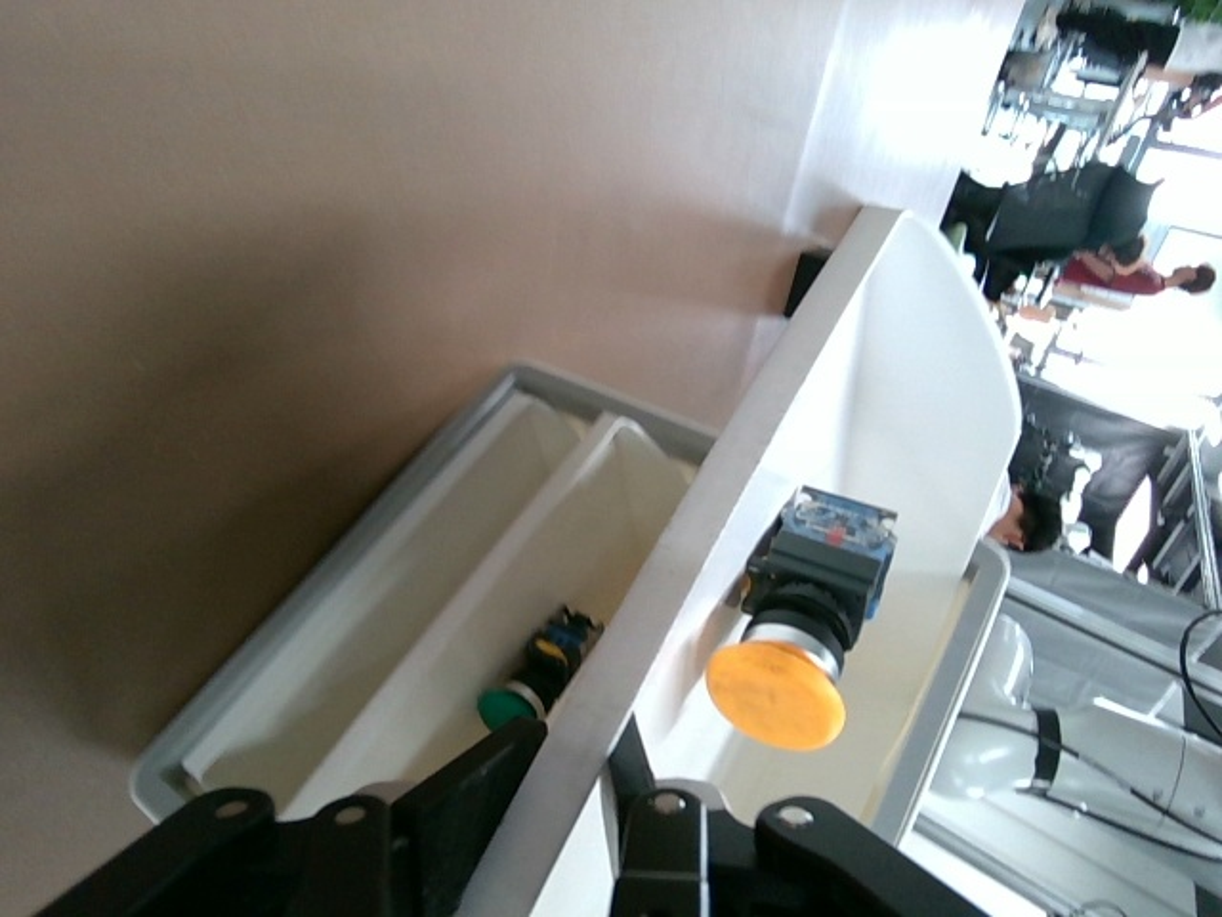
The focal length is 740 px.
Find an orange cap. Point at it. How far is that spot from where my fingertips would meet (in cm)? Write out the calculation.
Where the fingertips would meet: pixel (570, 746), depth: about 16.4 cm
Orange cap: pixel (770, 688), depth: about 19.9 cm
Ahead = object depth - fingertip depth = 19.9 - 16.4 = 3.5 cm
Right of the fingertips: about 5.2 cm
Down from the fingertips: about -0.2 cm
Straight-line distance = sqrt(ahead^2 + right^2 + down^2) = sqrt(3.5^2 + 5.2^2 + (-0.2)^2) = 6.3 cm
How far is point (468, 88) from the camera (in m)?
0.336
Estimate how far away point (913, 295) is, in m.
0.256
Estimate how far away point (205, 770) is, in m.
0.332
